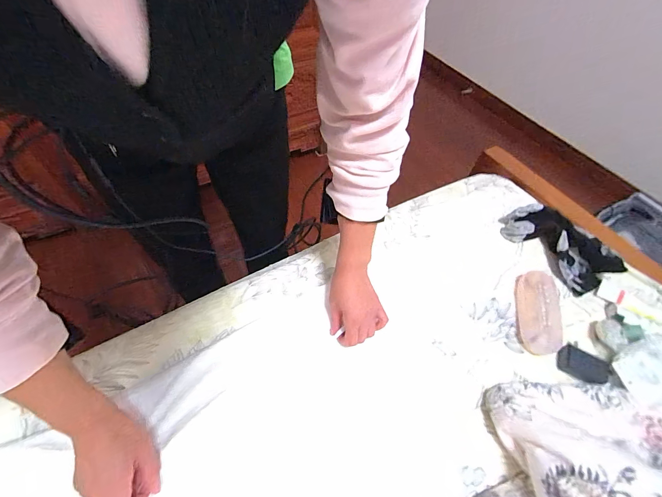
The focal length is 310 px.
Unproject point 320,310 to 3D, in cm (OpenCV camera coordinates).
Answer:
(-1.9, 10.7, 53.1)

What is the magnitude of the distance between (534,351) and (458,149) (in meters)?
0.643

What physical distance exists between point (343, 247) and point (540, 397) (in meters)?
0.367

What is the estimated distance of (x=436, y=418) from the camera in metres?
0.467

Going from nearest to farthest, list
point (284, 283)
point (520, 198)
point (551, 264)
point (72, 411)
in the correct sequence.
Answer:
point (72, 411) < point (284, 283) < point (551, 264) < point (520, 198)

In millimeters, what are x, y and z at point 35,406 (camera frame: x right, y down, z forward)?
(-294, 158, 307)

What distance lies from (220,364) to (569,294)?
0.659m

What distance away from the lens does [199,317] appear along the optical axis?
0.510 m

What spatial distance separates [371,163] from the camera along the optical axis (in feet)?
1.195

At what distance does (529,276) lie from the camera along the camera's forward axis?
1.943ft

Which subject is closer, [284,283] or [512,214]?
[284,283]

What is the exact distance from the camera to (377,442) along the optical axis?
1.476 feet

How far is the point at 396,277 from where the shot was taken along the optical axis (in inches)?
23.30

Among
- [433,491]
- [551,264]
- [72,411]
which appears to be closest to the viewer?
[72,411]

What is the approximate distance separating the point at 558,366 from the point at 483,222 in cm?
32.2

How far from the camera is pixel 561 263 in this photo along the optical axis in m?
0.623

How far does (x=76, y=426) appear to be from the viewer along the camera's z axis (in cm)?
32.4

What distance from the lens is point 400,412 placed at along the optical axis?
1.538 feet

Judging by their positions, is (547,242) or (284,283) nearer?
(284,283)

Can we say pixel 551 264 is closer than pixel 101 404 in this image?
No

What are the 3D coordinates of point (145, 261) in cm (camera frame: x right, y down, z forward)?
(-36.8, 2.7, 61.2)

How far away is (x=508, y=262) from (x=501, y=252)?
0.030m

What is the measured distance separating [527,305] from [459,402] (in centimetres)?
22.6
